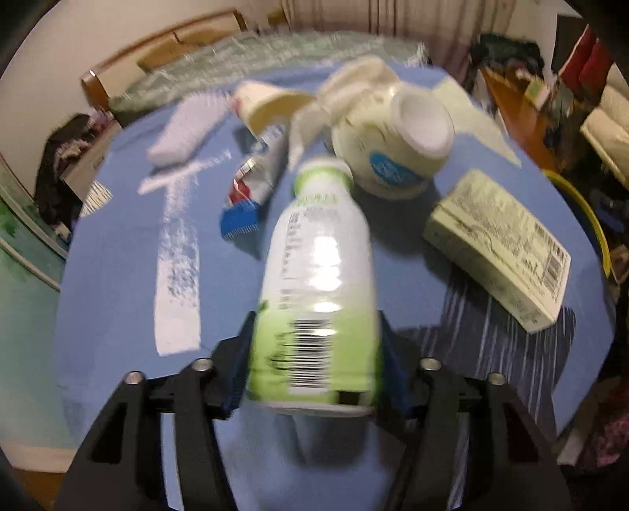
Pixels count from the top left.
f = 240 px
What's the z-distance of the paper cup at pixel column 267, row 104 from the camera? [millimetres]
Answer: 186 millimetres or so.
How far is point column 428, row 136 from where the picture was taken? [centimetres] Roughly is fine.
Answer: Its depth is about 13 centimetres.
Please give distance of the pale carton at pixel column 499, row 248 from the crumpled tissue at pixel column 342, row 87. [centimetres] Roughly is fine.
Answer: I'd say 16 centimetres.
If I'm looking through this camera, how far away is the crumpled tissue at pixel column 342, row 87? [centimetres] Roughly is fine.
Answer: Maybe 15 centimetres.
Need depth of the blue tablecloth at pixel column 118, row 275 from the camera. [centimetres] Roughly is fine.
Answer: The depth is 16 centimetres.
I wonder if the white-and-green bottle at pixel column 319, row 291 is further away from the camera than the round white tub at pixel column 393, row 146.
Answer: Nope.
